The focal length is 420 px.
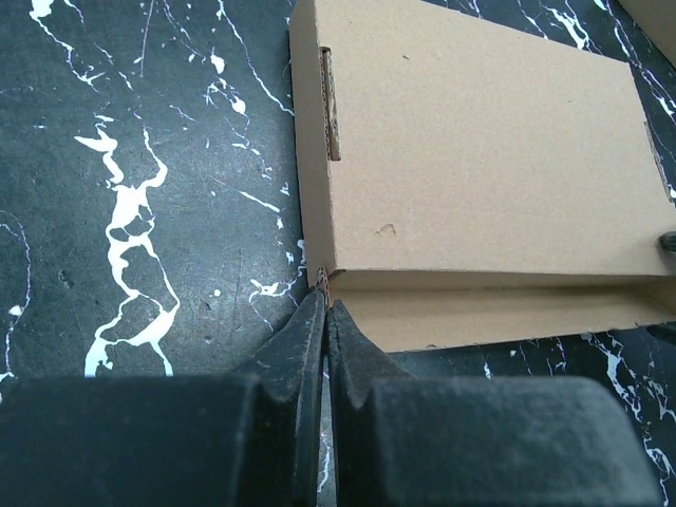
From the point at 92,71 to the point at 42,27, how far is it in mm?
24

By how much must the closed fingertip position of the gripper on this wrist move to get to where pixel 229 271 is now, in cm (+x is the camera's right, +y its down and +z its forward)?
(-3.6, -1.3, 0.6)

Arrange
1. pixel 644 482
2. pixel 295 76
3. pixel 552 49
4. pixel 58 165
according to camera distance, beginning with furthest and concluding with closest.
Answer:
pixel 552 49 → pixel 295 76 → pixel 58 165 → pixel 644 482

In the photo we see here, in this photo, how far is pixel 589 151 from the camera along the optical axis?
0.202 metres

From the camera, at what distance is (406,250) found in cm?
14.8

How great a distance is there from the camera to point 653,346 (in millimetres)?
229

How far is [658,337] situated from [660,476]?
68 millimetres

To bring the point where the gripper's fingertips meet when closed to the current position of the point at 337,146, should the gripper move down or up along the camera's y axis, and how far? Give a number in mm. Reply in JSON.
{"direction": "up", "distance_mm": 59}

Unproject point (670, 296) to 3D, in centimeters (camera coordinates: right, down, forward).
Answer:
(17.8, 2.1, 21.5)

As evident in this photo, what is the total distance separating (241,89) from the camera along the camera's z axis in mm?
180

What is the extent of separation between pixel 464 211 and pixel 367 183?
4.2 centimetres

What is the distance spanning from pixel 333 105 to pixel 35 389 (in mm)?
141

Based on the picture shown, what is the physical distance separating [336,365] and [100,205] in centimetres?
10.9

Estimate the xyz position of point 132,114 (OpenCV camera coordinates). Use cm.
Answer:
(-7.6, -5.5, 15.9)

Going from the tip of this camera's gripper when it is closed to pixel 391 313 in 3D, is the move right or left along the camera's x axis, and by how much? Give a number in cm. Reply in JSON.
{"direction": "right", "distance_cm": 2.6}

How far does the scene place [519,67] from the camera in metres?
0.197

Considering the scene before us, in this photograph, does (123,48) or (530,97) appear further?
(530,97)

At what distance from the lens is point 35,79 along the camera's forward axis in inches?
5.87

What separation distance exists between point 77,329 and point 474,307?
0.150 metres

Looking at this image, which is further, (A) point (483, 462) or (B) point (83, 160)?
(B) point (83, 160)

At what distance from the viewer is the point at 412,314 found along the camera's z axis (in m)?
0.166

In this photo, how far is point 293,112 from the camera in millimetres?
186

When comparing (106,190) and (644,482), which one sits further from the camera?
(106,190)

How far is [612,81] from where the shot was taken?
0.742 feet

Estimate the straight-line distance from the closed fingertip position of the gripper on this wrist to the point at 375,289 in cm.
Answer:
2.4

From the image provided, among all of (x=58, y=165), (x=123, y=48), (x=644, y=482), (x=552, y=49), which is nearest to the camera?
(x=644, y=482)

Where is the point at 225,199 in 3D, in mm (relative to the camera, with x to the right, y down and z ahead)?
(-41, -22, 163)
